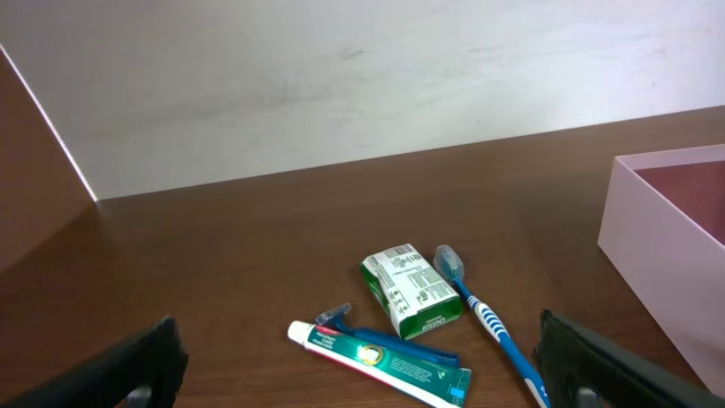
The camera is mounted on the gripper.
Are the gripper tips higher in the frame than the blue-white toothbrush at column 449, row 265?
No.

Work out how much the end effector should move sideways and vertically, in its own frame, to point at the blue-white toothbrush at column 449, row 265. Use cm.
The sideways and vertical offset from the gripper's axis to the blue-white toothbrush at column 449, row 265 is 7.9 centimetres to the right and 12.7 centimetres down.

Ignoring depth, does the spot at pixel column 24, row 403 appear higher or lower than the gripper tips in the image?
The spot at pixel column 24, row 403 is lower in the image.

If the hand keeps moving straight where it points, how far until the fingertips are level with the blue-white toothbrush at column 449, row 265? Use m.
About 0.209 metres along the axis.

